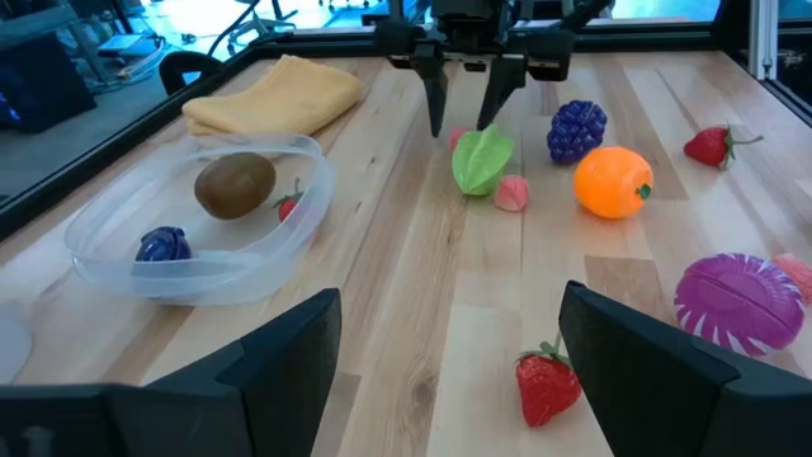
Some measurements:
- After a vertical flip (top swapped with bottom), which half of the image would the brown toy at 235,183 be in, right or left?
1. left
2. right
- 1.
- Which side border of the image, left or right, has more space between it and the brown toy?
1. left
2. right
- 2.
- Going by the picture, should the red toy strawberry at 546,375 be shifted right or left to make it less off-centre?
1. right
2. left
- 2.
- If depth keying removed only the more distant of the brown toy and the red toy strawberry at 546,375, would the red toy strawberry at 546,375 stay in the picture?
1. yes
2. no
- 1.
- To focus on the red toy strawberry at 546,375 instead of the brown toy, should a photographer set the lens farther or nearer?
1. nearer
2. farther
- 1.
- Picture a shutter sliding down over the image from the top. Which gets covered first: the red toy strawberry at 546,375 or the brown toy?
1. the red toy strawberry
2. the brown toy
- 2.
